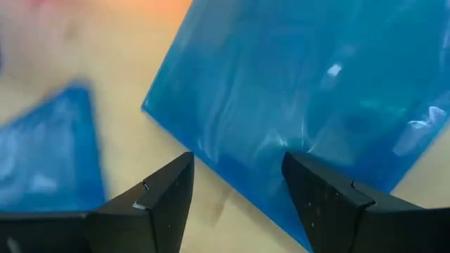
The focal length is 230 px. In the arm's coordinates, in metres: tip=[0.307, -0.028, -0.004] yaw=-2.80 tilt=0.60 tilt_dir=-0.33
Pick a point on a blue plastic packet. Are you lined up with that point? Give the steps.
Blue plastic packet: at (309, 98)
Where the gripper would land if lowered straight down: (250, 164)
Error right in the image: about 0.027 m
Error up in the image: about 0.032 m
Image right, in the arm's axes = (cos(yaw), sin(yaw)) = (cos(-2.80), sin(-2.80)) = (-0.942, -0.335)
Image up, in the arm's axes = (-sin(yaw), cos(yaw)) = (0.335, -0.942)
Move = error right * image right + error up * image up = 0.027 * (-0.942, -0.335) + 0.032 * (0.335, -0.942) = (-0.015, -0.039) m
New position = tip + move = (0.307, -0.028) + (-0.015, -0.039) = (0.292, -0.067) m
Length of the move = sqrt((-0.015)^2 + (-0.039)^2) = 0.042 m
Lined up (within 0.02 m)? 0.042 >= 0.02, so no
